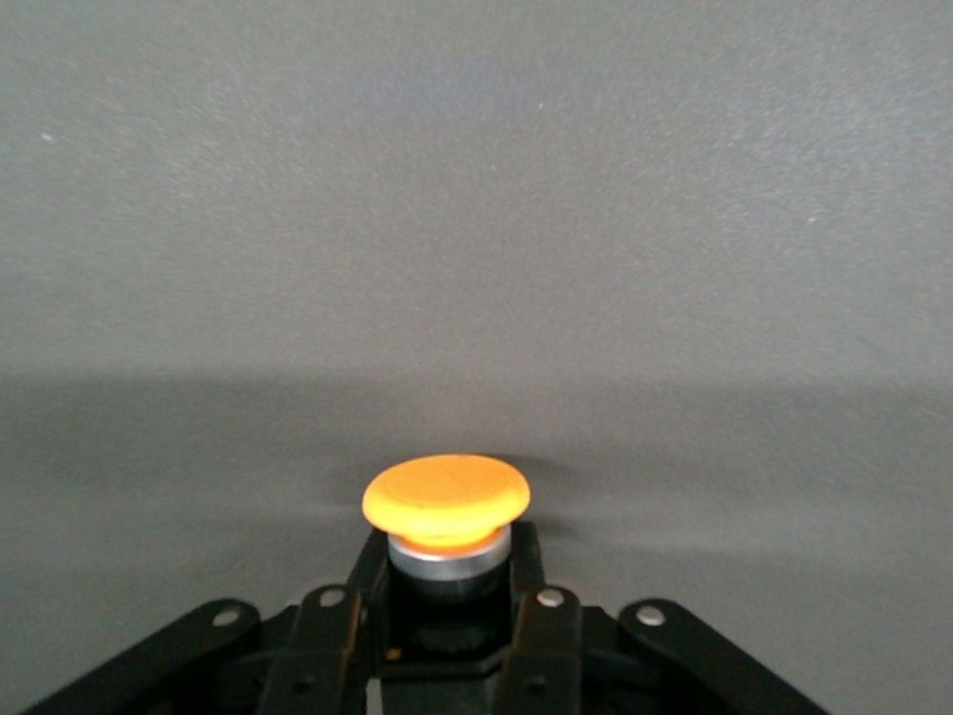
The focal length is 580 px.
Determine whether the orange button at (441, 502) is narrower than 9.5 centimetres. (yes/no)
yes

